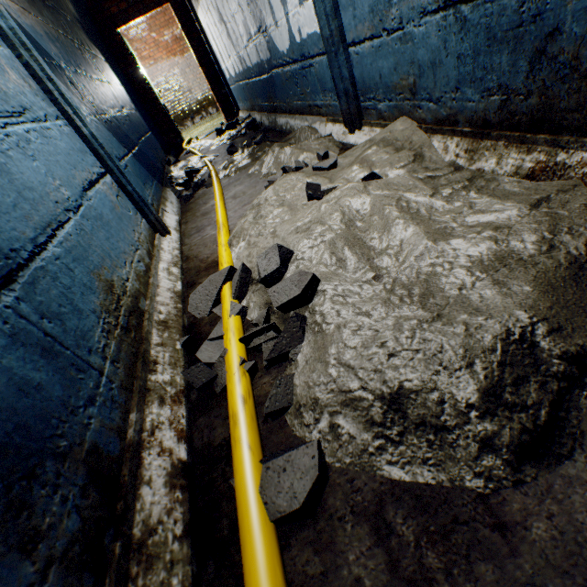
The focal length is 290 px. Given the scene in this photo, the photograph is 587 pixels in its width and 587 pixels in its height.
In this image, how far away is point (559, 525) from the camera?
510mm

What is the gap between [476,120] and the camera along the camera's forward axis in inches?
51.7

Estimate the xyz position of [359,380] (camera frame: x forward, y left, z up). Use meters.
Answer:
(0.77, -0.17, -0.23)

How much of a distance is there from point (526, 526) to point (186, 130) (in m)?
12.3

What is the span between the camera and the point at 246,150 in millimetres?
3475

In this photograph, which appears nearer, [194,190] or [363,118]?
[363,118]

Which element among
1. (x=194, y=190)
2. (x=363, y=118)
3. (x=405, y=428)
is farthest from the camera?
(x=194, y=190)

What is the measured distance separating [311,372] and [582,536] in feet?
1.94

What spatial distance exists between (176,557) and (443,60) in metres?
1.98

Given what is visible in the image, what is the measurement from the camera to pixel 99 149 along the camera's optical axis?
1.77 metres

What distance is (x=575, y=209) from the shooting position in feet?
2.80

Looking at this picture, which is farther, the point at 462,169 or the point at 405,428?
the point at 462,169

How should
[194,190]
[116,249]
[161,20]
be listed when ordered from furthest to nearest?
[161,20] > [194,190] > [116,249]

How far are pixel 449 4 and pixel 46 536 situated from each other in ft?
6.52

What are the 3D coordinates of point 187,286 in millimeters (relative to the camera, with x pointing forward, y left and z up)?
(1690, 610, 40)

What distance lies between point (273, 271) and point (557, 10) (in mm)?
1211

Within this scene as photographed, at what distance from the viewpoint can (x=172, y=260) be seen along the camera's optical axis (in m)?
1.86

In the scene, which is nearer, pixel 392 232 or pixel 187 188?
pixel 392 232

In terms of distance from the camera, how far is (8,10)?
1.69 meters

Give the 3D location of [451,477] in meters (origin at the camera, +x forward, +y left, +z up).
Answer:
(0.61, -0.33, -0.38)

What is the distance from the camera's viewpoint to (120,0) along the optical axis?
5215 mm

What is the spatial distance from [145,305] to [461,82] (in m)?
1.71

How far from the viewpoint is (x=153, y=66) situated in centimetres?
938
